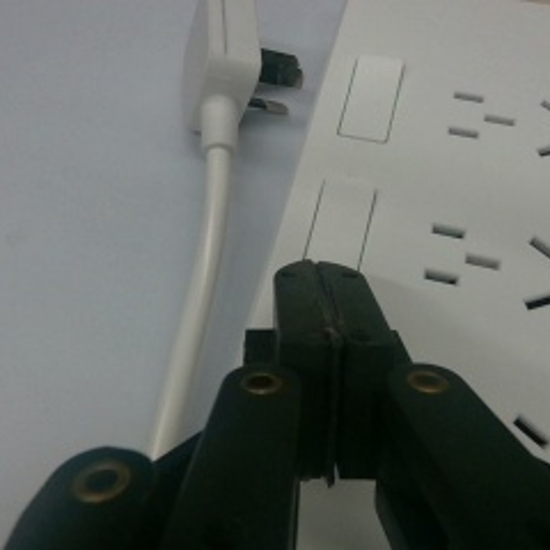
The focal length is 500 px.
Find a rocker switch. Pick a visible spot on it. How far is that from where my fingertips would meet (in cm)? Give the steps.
Where the fingertips would meet: pixel (311, 303), depth: about 11.2 cm
Rocker switch: pixel (340, 225), depth: about 12.7 cm
Ahead = object depth - fingertip depth = 12.7 - 11.2 = 1.5 cm
Right of the fingertips: about 0.9 cm
Down from the fingertips: about -1.9 cm
Straight-line distance = sqrt(ahead^2 + right^2 + down^2) = sqrt(1.5^2 + 0.9^2 + (-1.9)^2) = 2.6 cm
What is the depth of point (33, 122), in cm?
18.1
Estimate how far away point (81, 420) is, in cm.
13.7
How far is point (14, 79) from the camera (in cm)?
19.0
